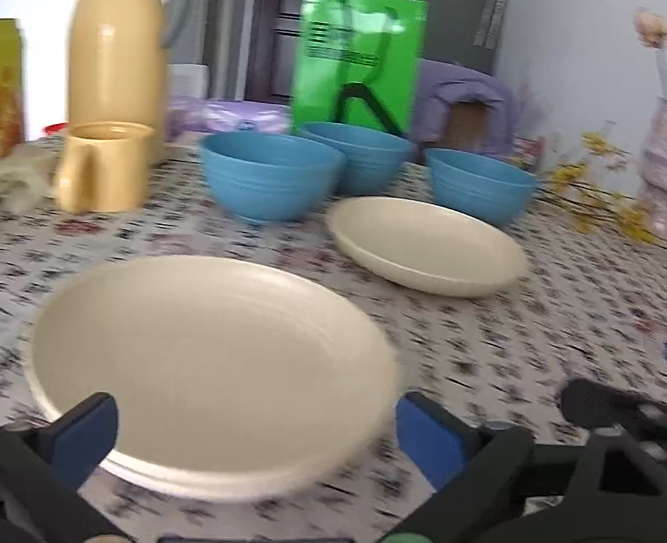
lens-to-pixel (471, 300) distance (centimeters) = 43.5
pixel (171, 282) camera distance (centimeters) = 32.9
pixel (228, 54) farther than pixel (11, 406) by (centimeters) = 401.8
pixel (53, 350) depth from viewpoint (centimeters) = 23.2
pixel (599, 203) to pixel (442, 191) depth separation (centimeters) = 13.9
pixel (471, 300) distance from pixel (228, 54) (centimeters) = 441.0
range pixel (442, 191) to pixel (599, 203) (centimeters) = 33.1
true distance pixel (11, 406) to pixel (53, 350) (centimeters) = 4.1
